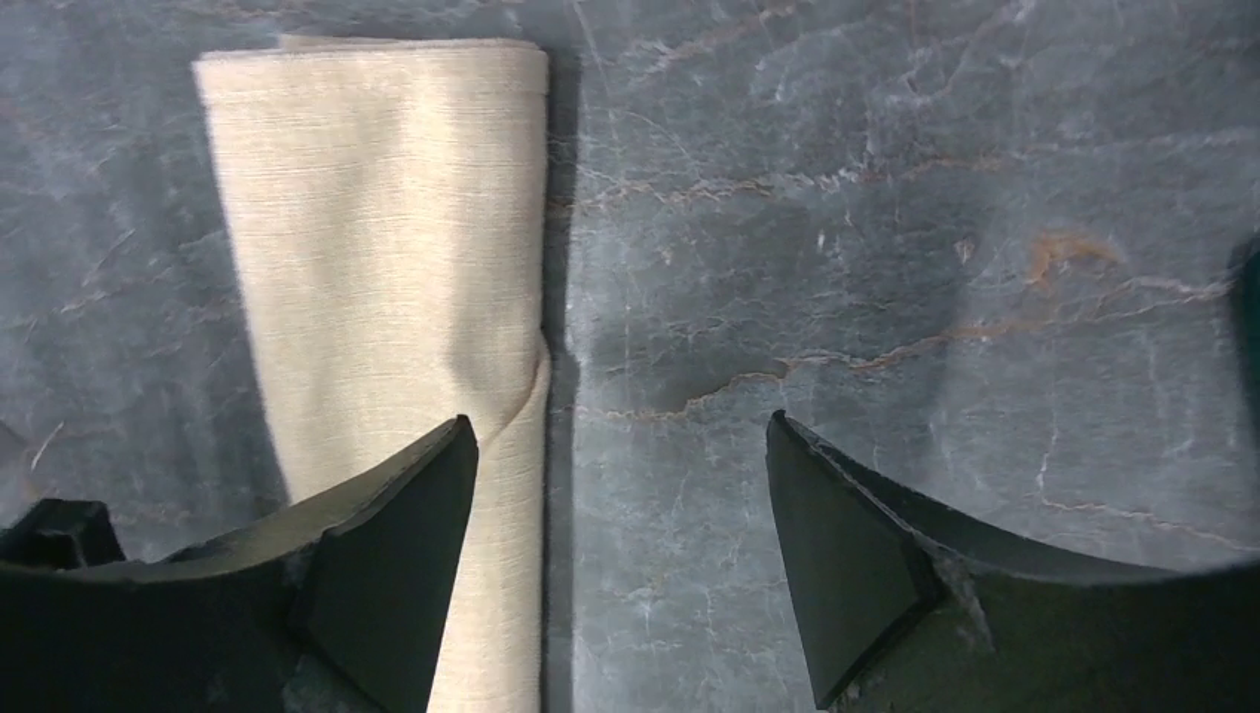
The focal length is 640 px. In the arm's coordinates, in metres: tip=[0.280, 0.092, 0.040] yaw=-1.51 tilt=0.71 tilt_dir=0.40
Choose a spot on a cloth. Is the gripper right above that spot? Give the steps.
Cloth: at (378, 137)
Going straight down, the gripper lands at: (655, 390)
Offset right in the picture ~ -0.063 m
Offset up in the picture ~ 0.068 m
Picture right, in the arm's axes = (cos(yaw), sin(yaw)) = (cos(-1.51), sin(-1.51)) = (0.061, -0.998)
Picture up, in the arm's axes = (-sin(yaw), cos(yaw)) = (0.998, 0.061)
Move = offset right * picture right + offset up * picture up = -0.063 * (0.061, -0.998) + 0.068 * (0.998, 0.061) = (0.064, 0.067) m
Goal = tip + move = (0.280, 0.092) + (0.064, 0.067) = (0.344, 0.159) m
Distance to move = sqrt(0.064**2 + 0.067**2) = 0.093 m
Lined up (within 0.02 m)? 0.093 >= 0.02, so no
